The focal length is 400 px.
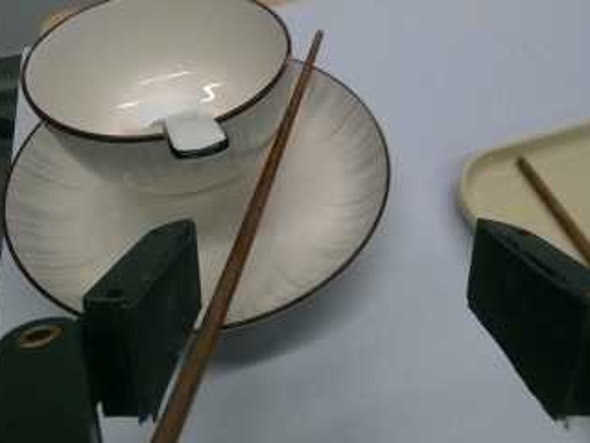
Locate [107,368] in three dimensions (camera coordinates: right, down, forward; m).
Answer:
(-0.031, 0.025, 0.067)

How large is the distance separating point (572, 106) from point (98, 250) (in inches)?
11.88

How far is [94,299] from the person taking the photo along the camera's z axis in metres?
0.064

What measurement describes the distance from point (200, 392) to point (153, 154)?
0.316 ft

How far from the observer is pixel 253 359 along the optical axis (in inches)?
6.68

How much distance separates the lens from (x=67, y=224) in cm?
19.5

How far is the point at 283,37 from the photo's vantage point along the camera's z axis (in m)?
0.185

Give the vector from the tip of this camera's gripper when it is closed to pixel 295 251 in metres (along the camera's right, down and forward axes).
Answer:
(-0.009, 0.007, 0.078)

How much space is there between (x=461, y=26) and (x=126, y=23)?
255 mm

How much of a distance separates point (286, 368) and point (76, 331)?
117 mm

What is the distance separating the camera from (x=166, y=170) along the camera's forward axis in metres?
0.158

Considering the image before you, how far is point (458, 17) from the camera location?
0.328 meters

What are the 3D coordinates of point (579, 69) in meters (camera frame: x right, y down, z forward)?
(0.206, -0.110, 0.287)

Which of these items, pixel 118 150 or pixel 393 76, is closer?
pixel 118 150

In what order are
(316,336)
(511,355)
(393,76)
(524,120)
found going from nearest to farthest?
(511,355) < (316,336) < (524,120) < (393,76)

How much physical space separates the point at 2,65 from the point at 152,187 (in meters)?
1.347

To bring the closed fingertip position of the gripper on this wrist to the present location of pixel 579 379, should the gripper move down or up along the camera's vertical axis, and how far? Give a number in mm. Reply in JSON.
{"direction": "down", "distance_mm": 20}

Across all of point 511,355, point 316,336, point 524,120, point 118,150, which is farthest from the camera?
point 524,120

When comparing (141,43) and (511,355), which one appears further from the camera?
(141,43)

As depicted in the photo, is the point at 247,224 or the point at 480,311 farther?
the point at 247,224

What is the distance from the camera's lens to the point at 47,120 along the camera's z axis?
15.0 cm

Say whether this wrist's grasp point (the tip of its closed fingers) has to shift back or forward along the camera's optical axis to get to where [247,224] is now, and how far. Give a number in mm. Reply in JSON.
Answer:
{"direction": "forward", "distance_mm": 53}

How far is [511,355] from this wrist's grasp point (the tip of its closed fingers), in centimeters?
5.1

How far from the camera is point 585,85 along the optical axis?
0.907 feet

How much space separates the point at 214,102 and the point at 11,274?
134mm

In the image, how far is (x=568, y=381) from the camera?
69 mm

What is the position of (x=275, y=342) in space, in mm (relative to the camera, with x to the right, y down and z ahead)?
(-8, 53, 174)
